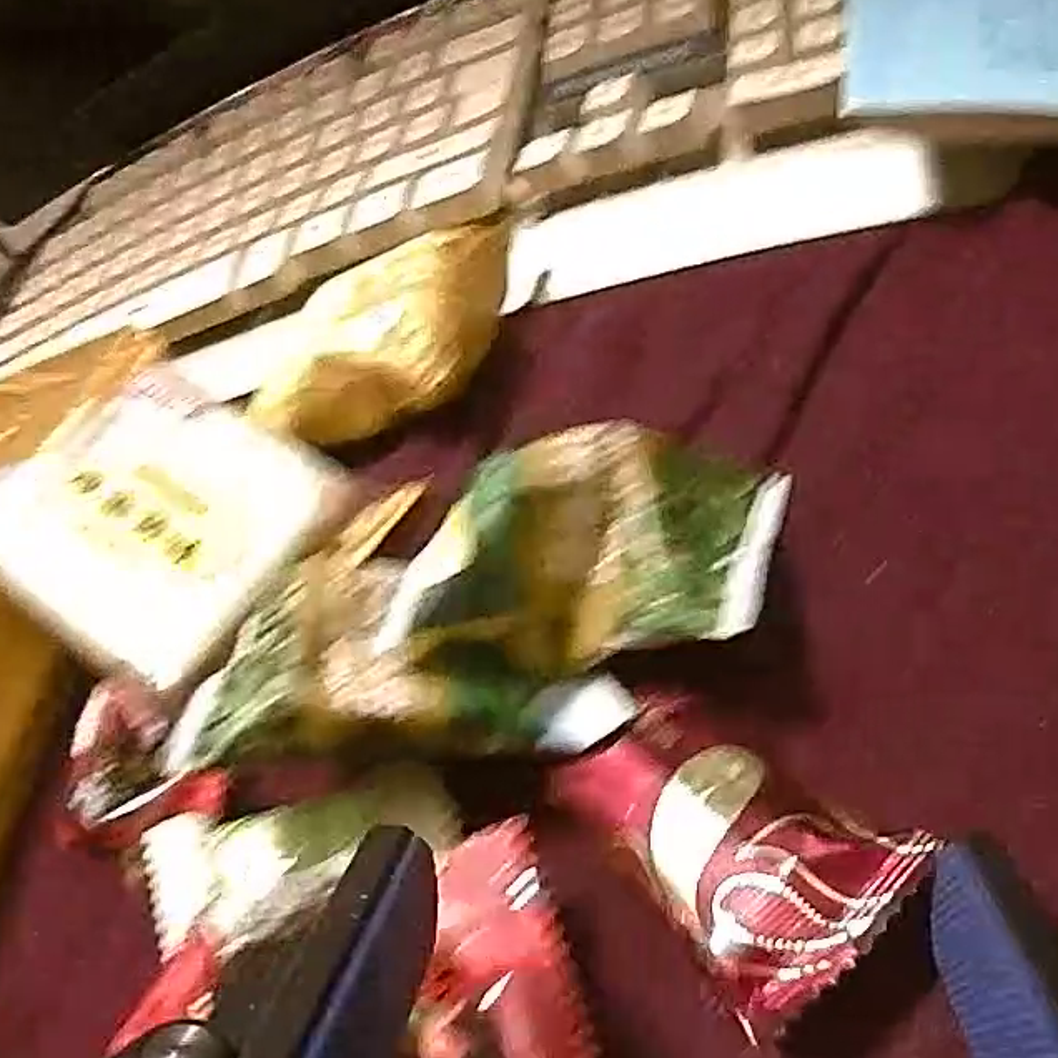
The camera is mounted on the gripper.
the green packet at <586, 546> is the destination; in depth from the camera, the keyboard at <669, 59> goes closer
Vertical direction of the green packet from the keyboard at <669, 59> in the frame: down
